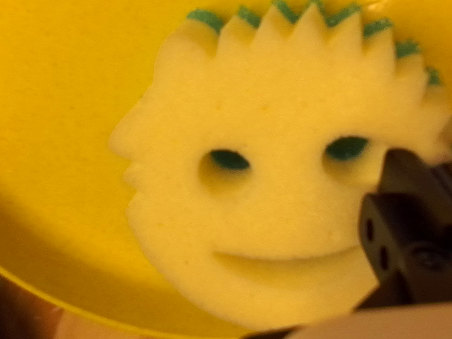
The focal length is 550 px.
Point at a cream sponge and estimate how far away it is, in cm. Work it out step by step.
Position in the image: (261, 127)
Edge pixels: (187, 298), (361, 10)
Apparent span = √((361 − 187)² + (298 − 10)²) = 336 px
Real span ≈ 9.9 cm
Depth = focal length × real span / apparent span = 550 × 9.9 / 336 = 16.2 cm
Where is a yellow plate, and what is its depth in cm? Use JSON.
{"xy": [1, 23], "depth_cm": 18.0}
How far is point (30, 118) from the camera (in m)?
0.194
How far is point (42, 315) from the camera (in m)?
0.238
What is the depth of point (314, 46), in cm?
14.0
